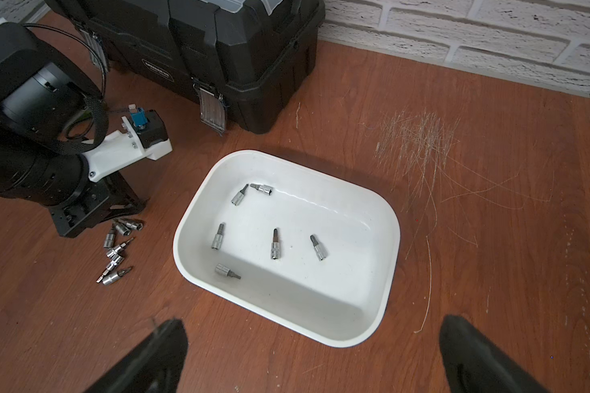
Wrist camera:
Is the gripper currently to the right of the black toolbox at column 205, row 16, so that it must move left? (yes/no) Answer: yes
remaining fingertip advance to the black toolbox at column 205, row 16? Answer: Roughly 29 centimetres.
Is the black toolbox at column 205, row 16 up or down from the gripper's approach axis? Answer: Up.
